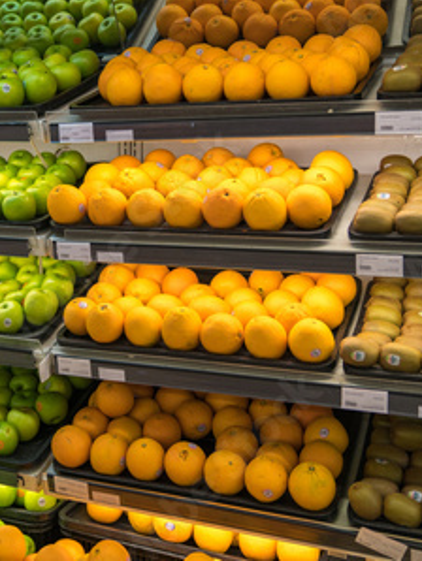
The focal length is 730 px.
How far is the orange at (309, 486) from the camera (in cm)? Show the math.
Opposite edges: (311, 462), (311, 511)
Actual size ≈ 14.3 cm
Size in pixels = 511 - 462 = 49 px
Distance = focal length * actual size / size in pixels = 730 * 14.3 / 49 = 213.0 cm
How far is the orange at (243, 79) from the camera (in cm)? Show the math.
Opposite edges: (223, 81), (264, 81)
Actual size ≈ 12.3 cm
Size in pixels = 264 - 223 = 41 px
Distance = focal length * actual size / size in pixels = 730 * 12.3 / 41 = 219.0 cm
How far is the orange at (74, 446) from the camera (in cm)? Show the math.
Opposite edges: (72, 424), (72, 468)
Actual size ≈ 14.7 cm
Size in pixels = 468 - 424 = 44 px
Distance = focal length * actual size / size in pixels = 730 * 14.7 / 44 = 243.9 cm
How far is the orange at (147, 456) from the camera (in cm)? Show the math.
Opposite edges: (145, 436), (145, 480)
Actual size ≈ 14.1 cm
Size in pixels = 480 - 436 = 44 px
Distance = focal length * actual size / size in pixels = 730 * 14.1 / 44 = 233.9 cm
